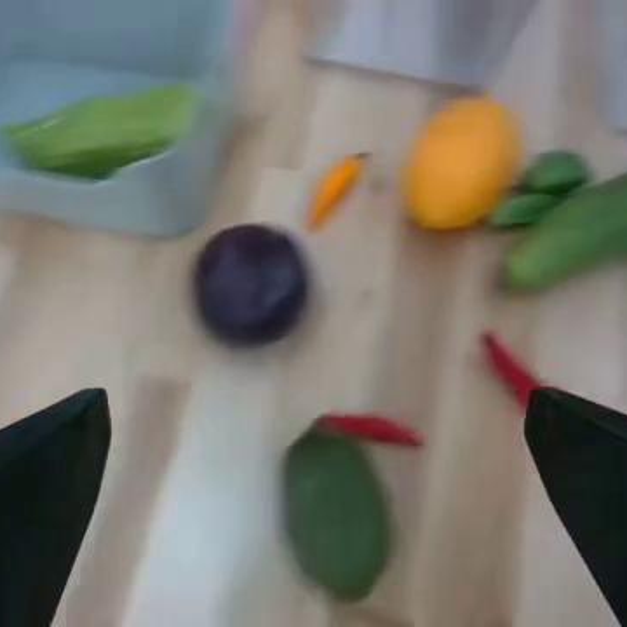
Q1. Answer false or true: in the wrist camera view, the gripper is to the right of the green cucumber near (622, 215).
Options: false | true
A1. false

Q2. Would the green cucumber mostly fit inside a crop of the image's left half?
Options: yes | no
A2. no

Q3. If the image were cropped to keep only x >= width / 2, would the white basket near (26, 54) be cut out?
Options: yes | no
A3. yes

